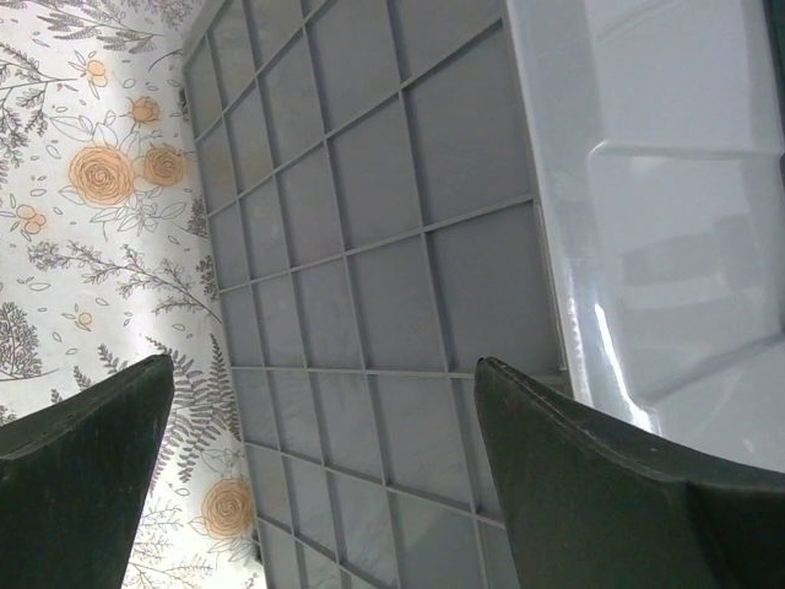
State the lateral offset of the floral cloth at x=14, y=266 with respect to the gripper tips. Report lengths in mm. left: 186
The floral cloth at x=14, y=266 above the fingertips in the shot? yes
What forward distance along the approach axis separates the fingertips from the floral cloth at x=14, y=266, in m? 0.13
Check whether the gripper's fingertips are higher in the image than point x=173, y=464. yes
